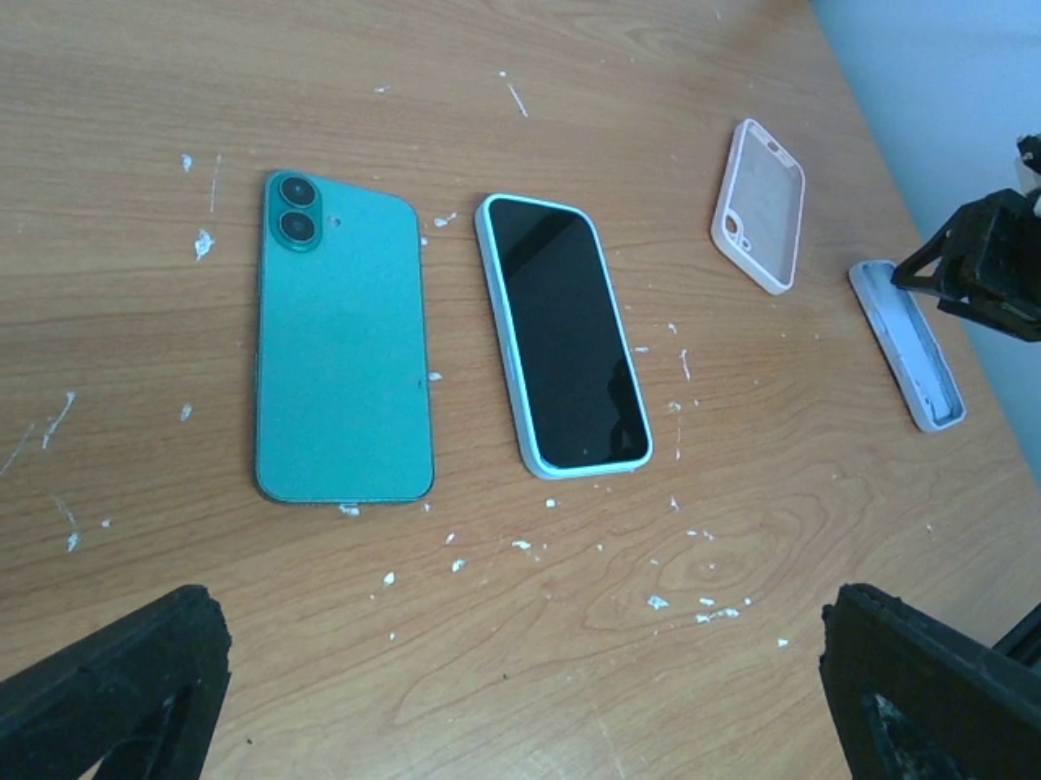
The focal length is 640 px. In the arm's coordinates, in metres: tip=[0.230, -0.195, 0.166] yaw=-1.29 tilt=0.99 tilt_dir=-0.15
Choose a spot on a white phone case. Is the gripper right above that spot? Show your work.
White phone case: at (537, 463)
Where the gripper would land: (276, 658)
Offset right in the picture ≈ 0.101 m
Offset up in the picture ≈ 0.085 m
Picture right, in the arm's axes = (cos(yaw), sin(yaw)) = (cos(-1.29), sin(-1.29)) = (0.277, -0.961)
Picture up, in the arm's axes = (-sin(yaw), cos(yaw)) = (0.961, 0.277)
Move = offset right · picture right + offset up · picture up = 0.101 · (0.277, -0.961) + 0.085 · (0.961, 0.277) = (0.110, -0.074) m
Target = tip + move = (0.230, -0.195) + (0.110, -0.074) = (0.340, -0.269) m
Length of the move = √(0.110² + (-0.074)²) = 0.133 m
Lined up (within 0.02 m)? 0.133 ≥ 0.02, so no
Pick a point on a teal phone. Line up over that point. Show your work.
Teal phone: at (345, 431)
Where the gripper would land: (276, 658)
Offset right in the picture ≈ 0.012 m
Offset up in the picture ≈ 0.084 m
Picture right, in the arm's axes = (cos(yaw), sin(yaw)) = (cos(-1.29), sin(-1.29)) = (0.277, -0.961)
Picture up, in the arm's axes = (-sin(yaw), cos(yaw)) = (0.961, 0.277)
Move = offset right · picture right + offset up · picture up = 0.012 · (0.277, -0.961) + 0.084 · (0.961, 0.277) = (0.084, 0.012) m
Target = tip + move = (0.230, -0.195) + (0.084, 0.012) = (0.314, -0.183) m
Length of the move = √(0.084² + 0.012²) = 0.085 m
Lined up already (within 0.02 m)? 0.085 ≥ 0.02, so no
